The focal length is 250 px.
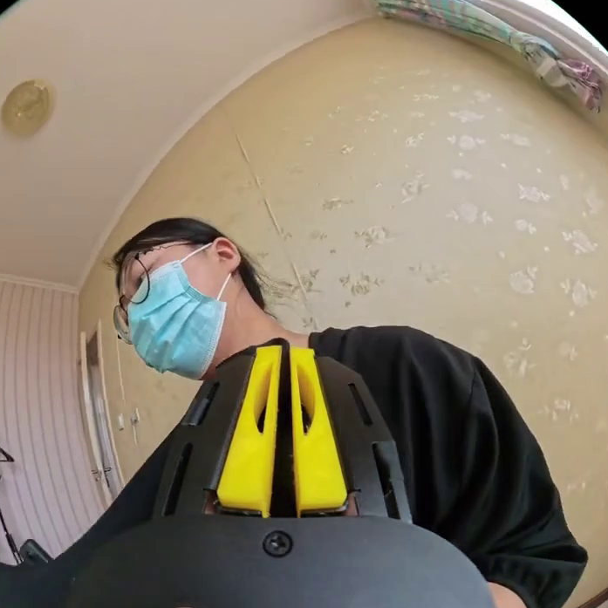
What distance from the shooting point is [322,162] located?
2.565ft

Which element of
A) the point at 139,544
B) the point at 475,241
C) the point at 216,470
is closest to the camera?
the point at 139,544

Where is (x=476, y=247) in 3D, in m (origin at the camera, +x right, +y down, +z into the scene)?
(0.420, -0.155, 0.520)

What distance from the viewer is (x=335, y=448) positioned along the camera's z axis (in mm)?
68

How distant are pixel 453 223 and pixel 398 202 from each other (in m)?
0.158

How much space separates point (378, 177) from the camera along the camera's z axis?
2.227ft

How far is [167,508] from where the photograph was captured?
4.4 centimetres

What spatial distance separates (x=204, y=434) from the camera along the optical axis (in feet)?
0.220

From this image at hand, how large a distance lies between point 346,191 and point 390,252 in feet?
0.808

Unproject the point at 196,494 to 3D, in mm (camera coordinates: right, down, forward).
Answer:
(-29, 51, 49)

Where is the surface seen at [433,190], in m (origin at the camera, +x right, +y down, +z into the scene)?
(0.350, -0.322, 0.599)

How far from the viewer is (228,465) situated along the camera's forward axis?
0.059 m

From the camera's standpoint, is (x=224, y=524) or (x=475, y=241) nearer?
(x=224, y=524)

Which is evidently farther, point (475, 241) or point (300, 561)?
point (475, 241)

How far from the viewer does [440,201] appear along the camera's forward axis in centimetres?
58.3

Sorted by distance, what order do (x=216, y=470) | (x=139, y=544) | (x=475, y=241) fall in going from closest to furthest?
(x=139, y=544) < (x=216, y=470) < (x=475, y=241)

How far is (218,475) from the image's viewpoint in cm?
5.6

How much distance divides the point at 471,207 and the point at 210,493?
74.5cm

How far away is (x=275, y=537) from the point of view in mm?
38

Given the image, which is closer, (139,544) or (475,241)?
(139,544)

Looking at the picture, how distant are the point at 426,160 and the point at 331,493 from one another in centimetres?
82.4

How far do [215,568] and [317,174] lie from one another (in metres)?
0.901
